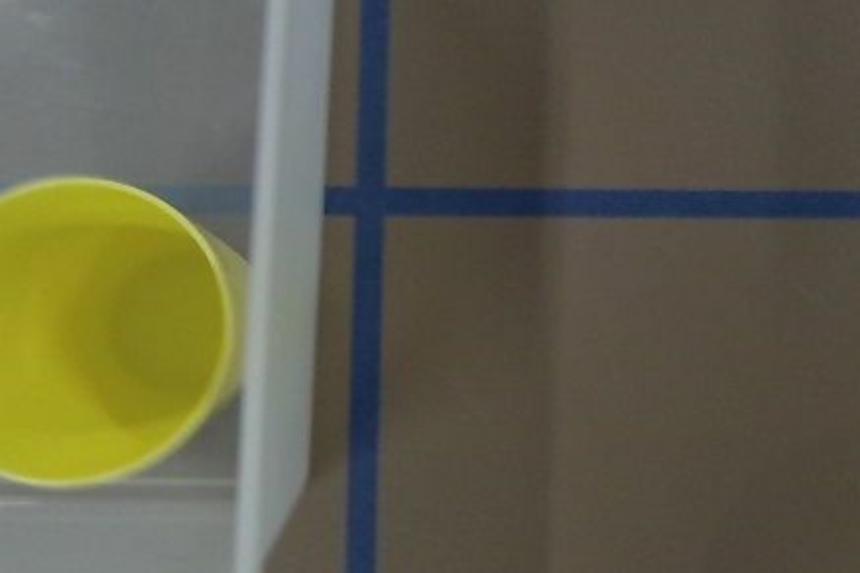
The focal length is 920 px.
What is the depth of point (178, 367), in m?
0.303
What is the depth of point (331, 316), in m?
0.309
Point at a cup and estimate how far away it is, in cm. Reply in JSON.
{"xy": [91, 306], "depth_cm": 28.6}
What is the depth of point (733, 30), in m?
0.322
